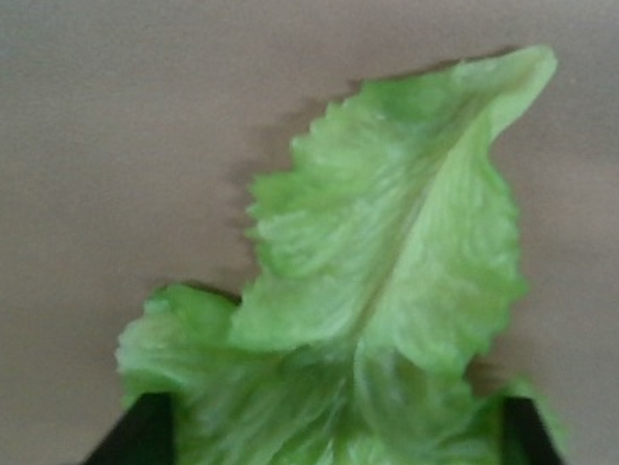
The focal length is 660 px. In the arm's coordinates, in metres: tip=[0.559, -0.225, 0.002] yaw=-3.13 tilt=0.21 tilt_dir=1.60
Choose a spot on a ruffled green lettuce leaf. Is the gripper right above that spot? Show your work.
Ruffled green lettuce leaf: at (340, 462)
Going straight down, the gripper lands at: (341, 420)
Offset right in the image ≈ 0.000 m
Offset up in the image ≈ -0.002 m
Image right, in the arm's axes = (cos(yaw), sin(yaw)) = (cos(-3.13), sin(-3.13)) = (-1.000, -0.012)
Image up, in the arm's axes = (-sin(yaw), cos(yaw)) = (0.012, -1.000)
Move = offset right × image right + offset up × image up = 0.000 × (-1.000, -0.012) + (-0.002) × (0.012, -1.000) = (0.000, 0.002) m
Target = tip + move = (0.559, -0.225) + (0.000, 0.002) = (0.559, -0.223) m
Length of the move = √(0.000² + 0.002²) = 0.002 m
Lined up (within 0.02 m)? 0.002 < 0.02, so yes
